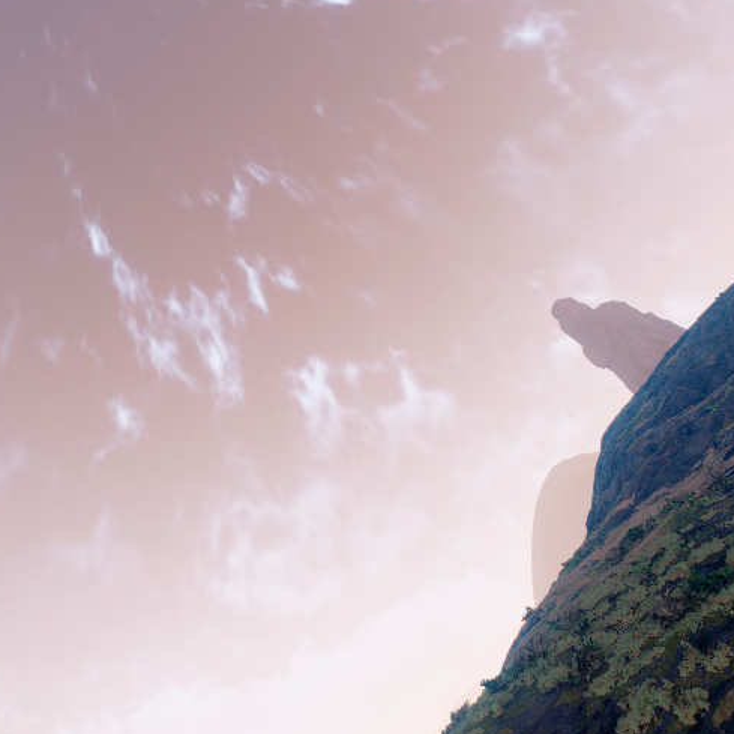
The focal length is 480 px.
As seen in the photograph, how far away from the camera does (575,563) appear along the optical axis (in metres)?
32.2

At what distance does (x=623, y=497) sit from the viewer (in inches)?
1408

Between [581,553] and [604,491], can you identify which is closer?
[581,553]

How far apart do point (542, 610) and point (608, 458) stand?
25.1 m

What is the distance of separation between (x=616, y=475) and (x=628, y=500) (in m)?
6.97

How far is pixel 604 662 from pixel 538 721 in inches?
96.9

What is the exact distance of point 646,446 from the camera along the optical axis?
3716 cm

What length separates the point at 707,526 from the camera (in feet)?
59.8

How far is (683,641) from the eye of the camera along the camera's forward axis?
1203 cm

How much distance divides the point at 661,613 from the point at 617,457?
33434 mm

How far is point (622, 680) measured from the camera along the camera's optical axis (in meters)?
12.8

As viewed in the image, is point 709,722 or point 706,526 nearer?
point 709,722

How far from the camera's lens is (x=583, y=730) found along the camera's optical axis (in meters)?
12.5

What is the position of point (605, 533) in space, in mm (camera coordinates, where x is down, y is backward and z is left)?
(10837, -33084, -15554)

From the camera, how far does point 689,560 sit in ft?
53.8

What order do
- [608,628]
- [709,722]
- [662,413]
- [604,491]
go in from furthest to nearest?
[604,491] → [662,413] → [608,628] → [709,722]

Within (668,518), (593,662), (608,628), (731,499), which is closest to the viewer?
(593,662)

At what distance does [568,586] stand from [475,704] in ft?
39.4

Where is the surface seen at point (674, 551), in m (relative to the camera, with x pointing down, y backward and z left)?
(6.39, -17.77, -10.68)

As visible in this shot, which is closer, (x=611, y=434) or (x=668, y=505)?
(x=668, y=505)

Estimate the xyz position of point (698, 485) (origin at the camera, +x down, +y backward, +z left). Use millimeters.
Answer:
(5969, -25890, -16853)

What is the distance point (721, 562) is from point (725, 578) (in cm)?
189

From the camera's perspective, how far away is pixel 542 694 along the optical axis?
14942 millimetres
